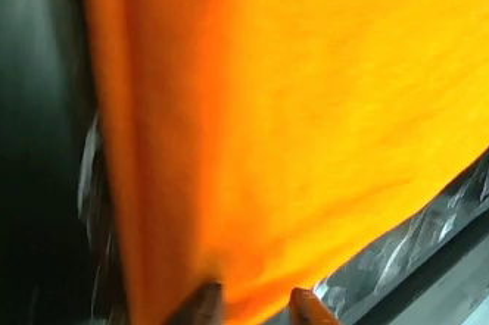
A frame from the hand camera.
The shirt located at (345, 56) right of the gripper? yes
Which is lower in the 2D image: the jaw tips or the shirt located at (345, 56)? the jaw tips
